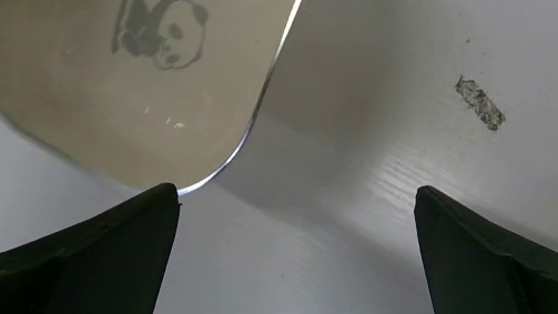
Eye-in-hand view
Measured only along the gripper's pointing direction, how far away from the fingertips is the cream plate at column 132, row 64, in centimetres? Roughly 7.9 cm.
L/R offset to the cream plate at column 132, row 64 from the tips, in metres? Estimate: 0.080 m left.
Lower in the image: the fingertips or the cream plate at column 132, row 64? In the image, the fingertips appear lower than the cream plate at column 132, row 64.
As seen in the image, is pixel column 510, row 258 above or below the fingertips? Pixel column 510, row 258 appears below the fingertips in the image.
